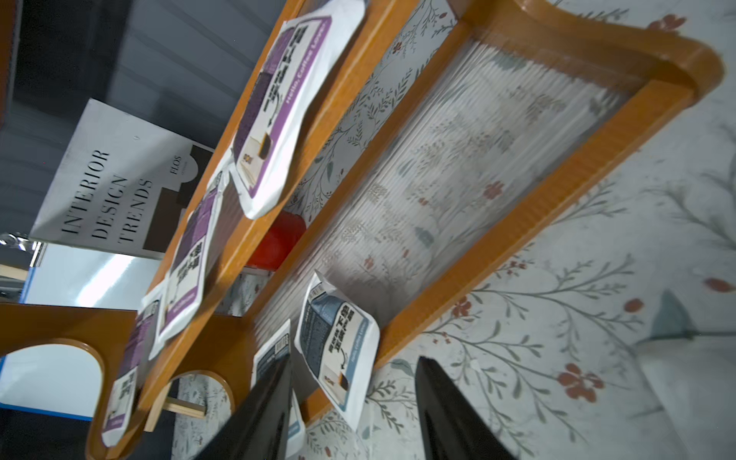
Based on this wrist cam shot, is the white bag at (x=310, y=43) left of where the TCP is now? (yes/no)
Yes.
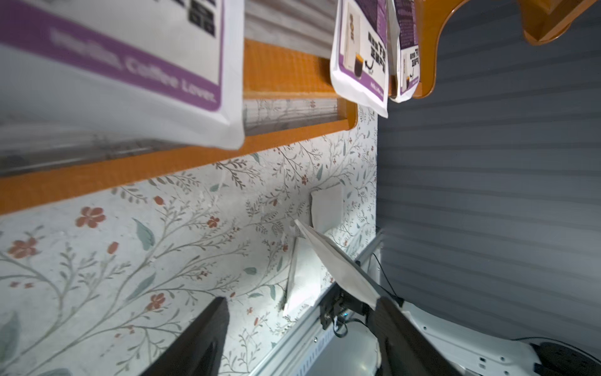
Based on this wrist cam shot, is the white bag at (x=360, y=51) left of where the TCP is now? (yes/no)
No.
